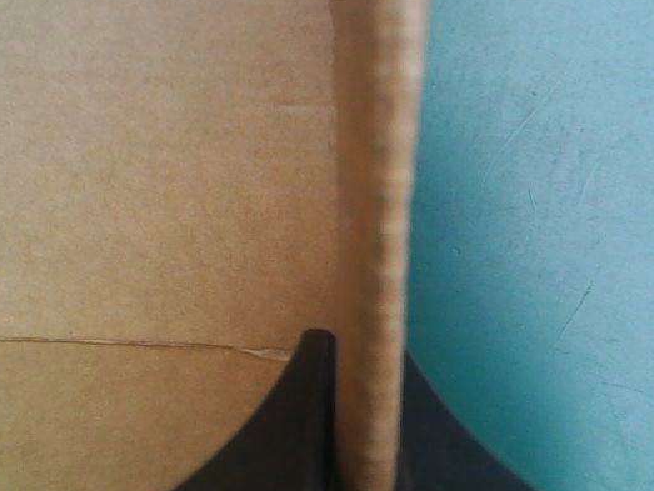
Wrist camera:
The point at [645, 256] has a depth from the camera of 12 in.
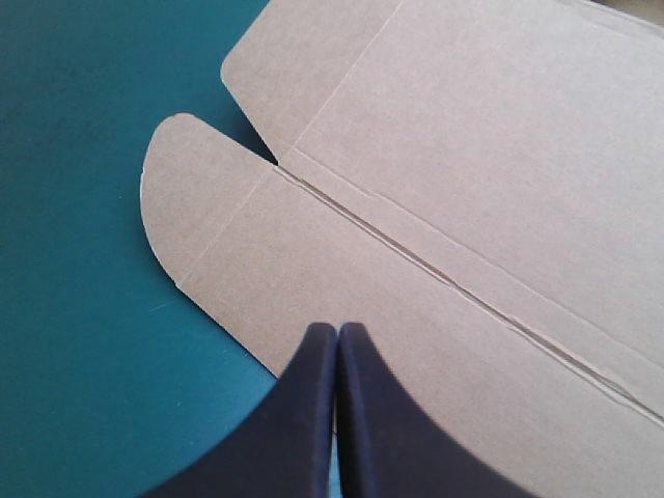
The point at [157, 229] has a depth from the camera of 13 in.
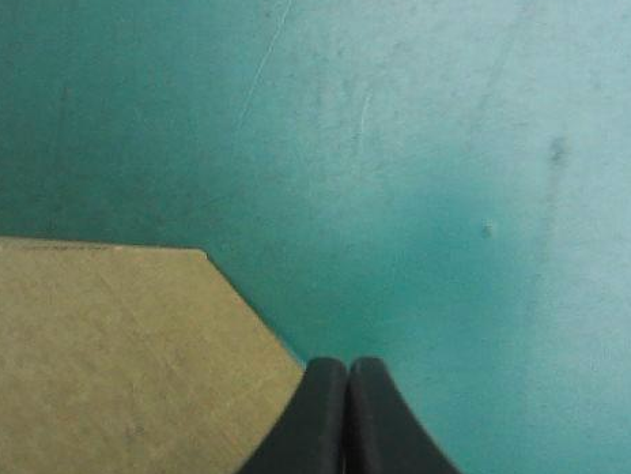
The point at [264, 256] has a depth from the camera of 10 in.
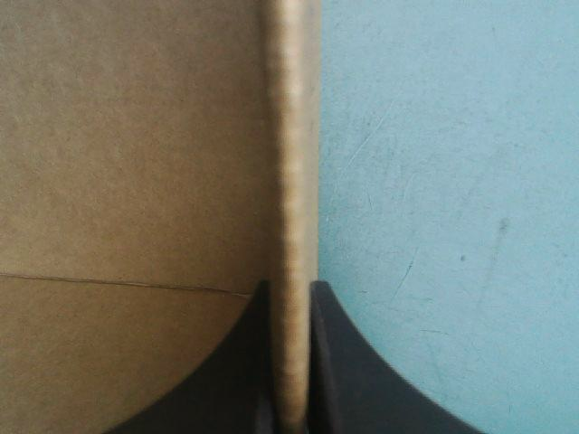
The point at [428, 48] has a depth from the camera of 13 in.
